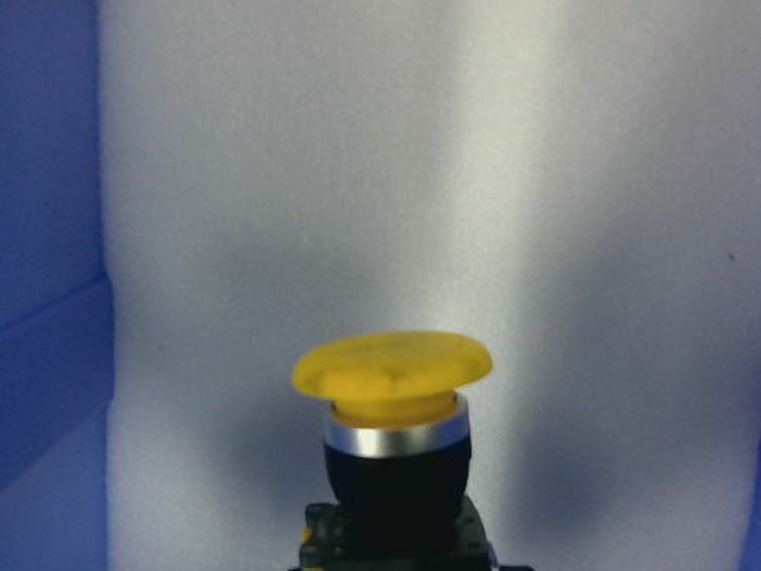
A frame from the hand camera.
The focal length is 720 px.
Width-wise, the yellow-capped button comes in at 37 millimetres.
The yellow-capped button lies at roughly 142 millimetres from the camera.
